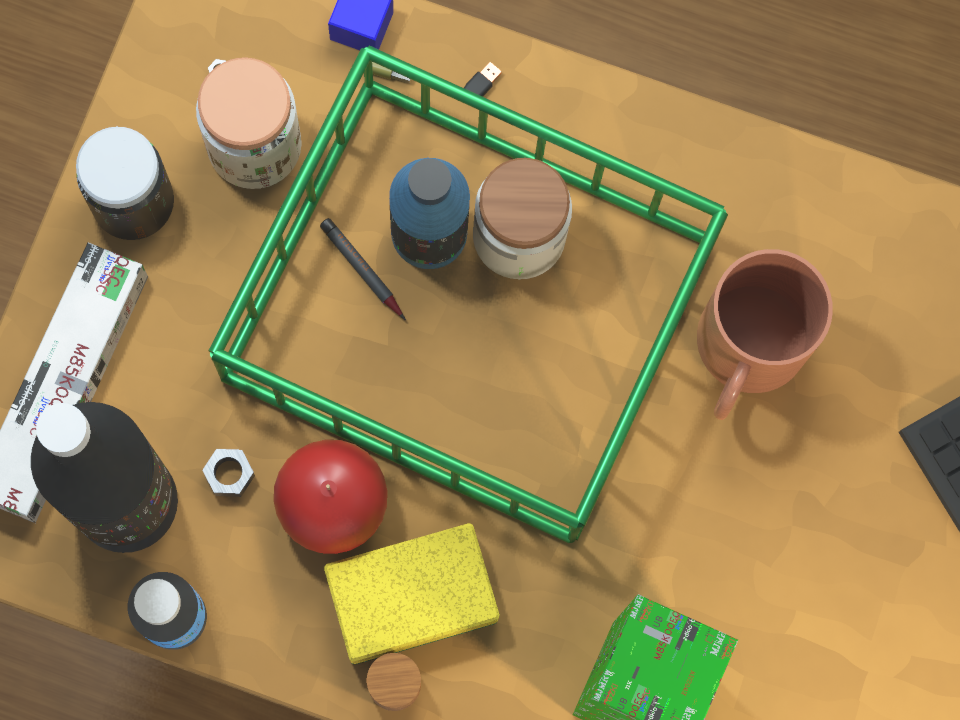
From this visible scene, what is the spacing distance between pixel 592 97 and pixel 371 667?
1.535 feet

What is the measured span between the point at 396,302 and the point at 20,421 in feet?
0.945

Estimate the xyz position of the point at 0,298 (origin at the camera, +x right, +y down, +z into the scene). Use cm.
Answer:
(-54.5, -7.0, 256.5)

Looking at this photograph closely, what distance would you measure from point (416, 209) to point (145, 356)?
0.807 ft

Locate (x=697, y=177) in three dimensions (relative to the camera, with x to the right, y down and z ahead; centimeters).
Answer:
(16.5, -13.9, 171.2)

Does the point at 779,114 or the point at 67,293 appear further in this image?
the point at 779,114

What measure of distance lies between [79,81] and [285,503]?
1162 mm

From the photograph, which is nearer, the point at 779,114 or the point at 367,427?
the point at 367,427

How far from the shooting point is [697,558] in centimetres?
165.1

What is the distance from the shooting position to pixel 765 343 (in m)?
1.682

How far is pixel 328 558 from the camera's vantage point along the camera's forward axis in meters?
1.645

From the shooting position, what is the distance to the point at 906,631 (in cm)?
164.4

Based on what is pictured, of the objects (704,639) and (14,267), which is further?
(14,267)

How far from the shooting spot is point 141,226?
5.431 feet

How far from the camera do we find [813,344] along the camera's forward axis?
1.620 metres

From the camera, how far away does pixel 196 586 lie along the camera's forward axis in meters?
1.638

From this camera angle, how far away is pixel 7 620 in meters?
2.489

